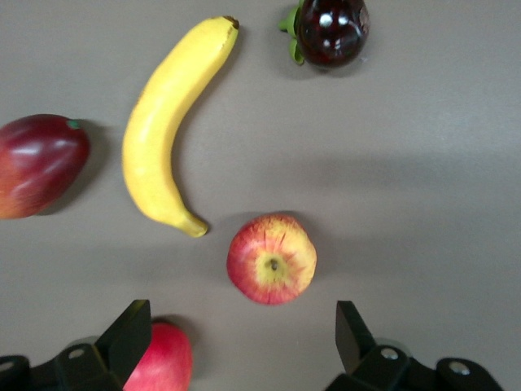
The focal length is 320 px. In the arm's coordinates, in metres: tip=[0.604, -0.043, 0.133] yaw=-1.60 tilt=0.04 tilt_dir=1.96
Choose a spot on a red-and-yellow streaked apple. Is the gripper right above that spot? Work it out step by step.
Red-and-yellow streaked apple: pixel (271, 259)
Going straight down, the gripper lands at: (253, 268)
Error right in the image ~ 0.014 m
Error up in the image ~ 0.006 m
Image right, in the arm's axes = (cos(yaw), sin(yaw)) = (cos(-1.60), sin(-1.60)) = (-0.029, -1.000)
Image up, in the arm's axes = (-sin(yaw), cos(yaw)) = (1.000, -0.029)
Move = error right * image right + error up * image up = 0.014 * (-0.029, -1.000) + 0.006 * (1.000, -0.029) = (0.006, -0.014) m
Target = tip + move = (0.604, -0.043) + (0.006, -0.014) = (0.610, -0.057) m
Length of the move = sqrt(0.006**2 + (-0.014)**2) = 0.015 m
Lined up (within 0.02 m)? 0.015 < 0.02, so yes
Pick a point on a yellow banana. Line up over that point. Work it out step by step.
Yellow banana: pixel (165, 124)
Going straight down, the gripper lands at: (253, 268)
Error right in the image ~ -0.071 m
Error up in the image ~ 0.115 m
Image right, in the arm's axes = (cos(yaw), sin(yaw)) = (cos(-1.60), sin(-1.60)) = (-0.029, -1.000)
Image up, in the arm's axes = (-sin(yaw), cos(yaw)) = (1.000, -0.029)
Move = error right * image right + error up * image up = -0.071 * (-0.029, -1.000) + 0.115 * (1.000, -0.029) = (0.117, 0.068) m
Target = tip + move = (0.604, -0.043) + (0.117, 0.068) = (0.721, 0.025) m
Length of the move = sqrt(0.117**2 + 0.068**2) = 0.135 m
Lined up already (within 0.02 m)? 0.135 >= 0.02, so no
